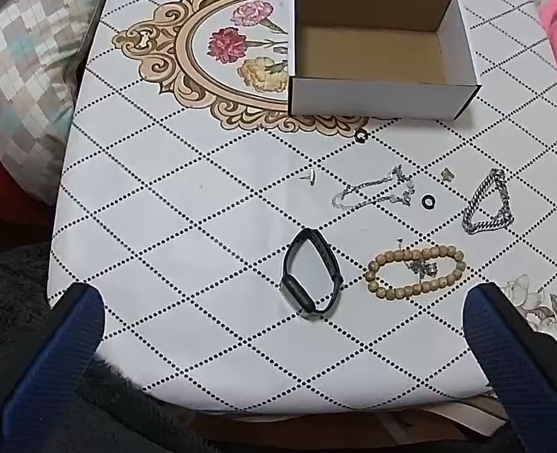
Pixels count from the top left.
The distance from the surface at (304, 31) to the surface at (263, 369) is 35 centimeters.
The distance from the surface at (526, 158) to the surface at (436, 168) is 11 centimeters.
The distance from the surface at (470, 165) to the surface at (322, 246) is 17 centimeters.
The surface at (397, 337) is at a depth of 38 centimeters.
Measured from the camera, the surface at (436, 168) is 41 centimeters away.
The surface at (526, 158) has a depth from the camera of 41 centimeters.
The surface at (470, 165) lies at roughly 41 centimeters from the camera.
